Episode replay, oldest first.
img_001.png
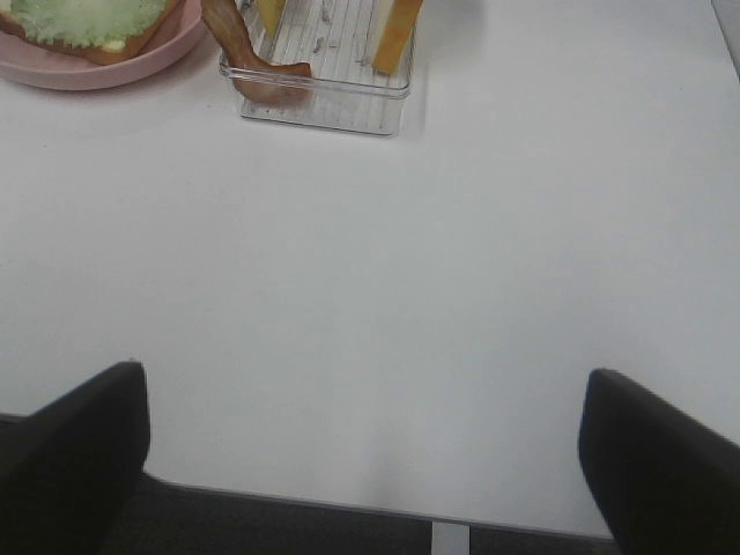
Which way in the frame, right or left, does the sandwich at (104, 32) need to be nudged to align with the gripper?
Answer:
right
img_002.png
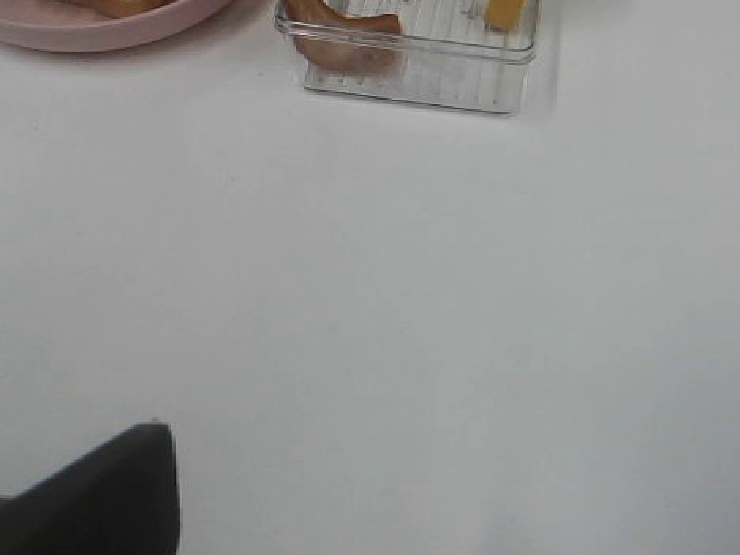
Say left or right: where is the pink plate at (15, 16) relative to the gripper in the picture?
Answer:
left
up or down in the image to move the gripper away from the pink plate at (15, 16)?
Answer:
down
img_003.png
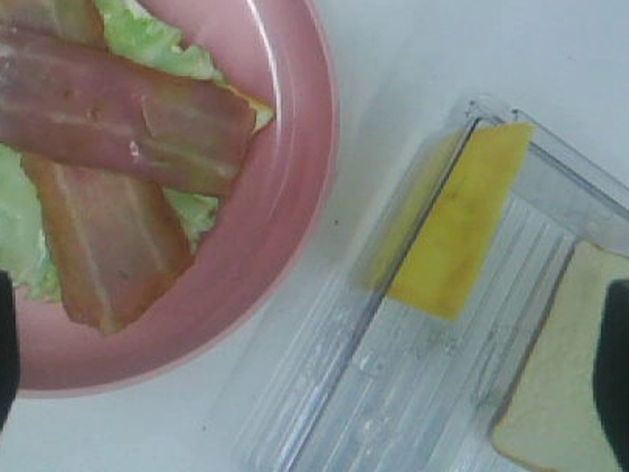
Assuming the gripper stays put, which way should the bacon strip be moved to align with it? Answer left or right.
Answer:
right
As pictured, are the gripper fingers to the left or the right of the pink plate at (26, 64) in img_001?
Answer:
right
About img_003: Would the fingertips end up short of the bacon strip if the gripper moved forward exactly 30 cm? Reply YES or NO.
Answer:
NO
